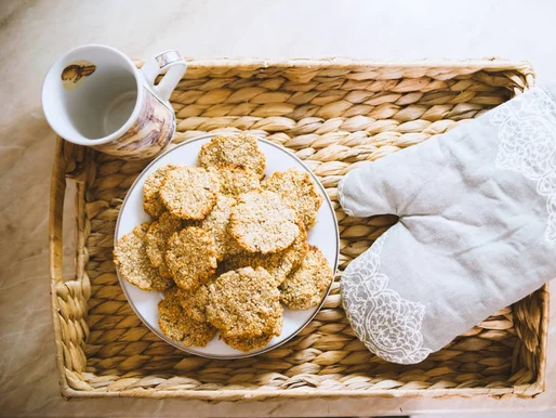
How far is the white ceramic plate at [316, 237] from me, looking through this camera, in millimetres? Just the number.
622
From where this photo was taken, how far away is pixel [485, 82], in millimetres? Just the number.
665
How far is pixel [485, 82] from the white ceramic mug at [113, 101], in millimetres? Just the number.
337
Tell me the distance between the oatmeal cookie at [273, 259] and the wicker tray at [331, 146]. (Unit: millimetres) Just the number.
129
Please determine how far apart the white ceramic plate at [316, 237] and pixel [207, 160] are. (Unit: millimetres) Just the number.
115
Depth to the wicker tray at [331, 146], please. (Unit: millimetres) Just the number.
662
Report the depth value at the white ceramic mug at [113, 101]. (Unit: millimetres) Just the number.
624
